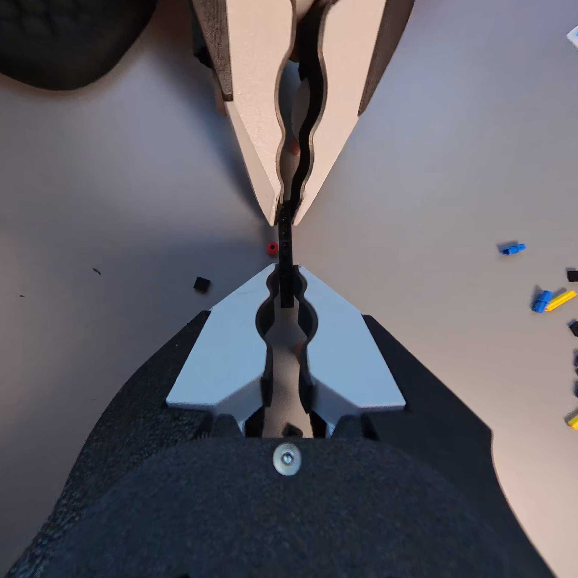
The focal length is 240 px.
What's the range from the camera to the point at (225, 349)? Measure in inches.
Approximately 3.1in.
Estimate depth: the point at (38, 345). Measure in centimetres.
Close to 14.7cm.
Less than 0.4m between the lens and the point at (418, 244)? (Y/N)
Y
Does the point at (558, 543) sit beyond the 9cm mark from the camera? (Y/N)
Y
